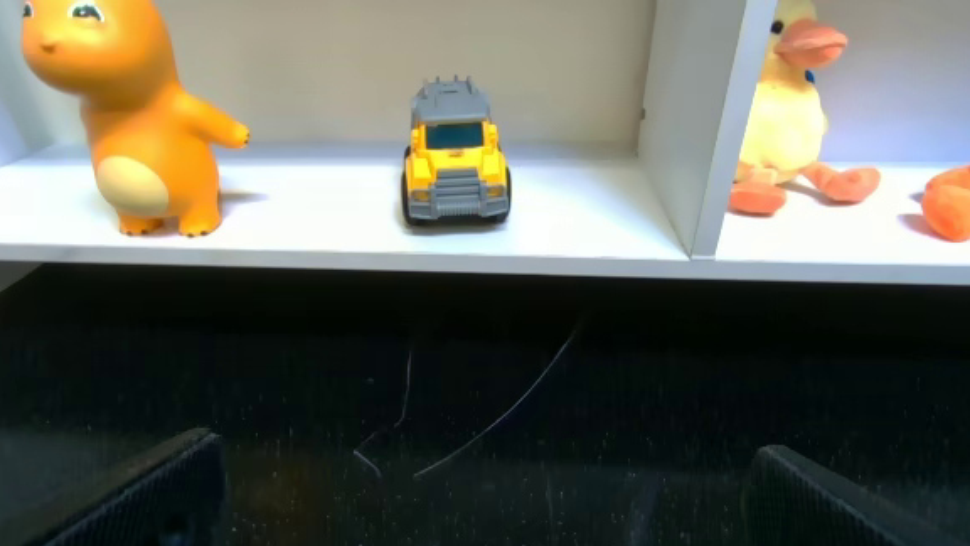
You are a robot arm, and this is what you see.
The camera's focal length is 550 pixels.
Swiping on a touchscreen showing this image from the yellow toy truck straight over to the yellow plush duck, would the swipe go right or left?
Right
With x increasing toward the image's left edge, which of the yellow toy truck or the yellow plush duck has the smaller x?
The yellow plush duck
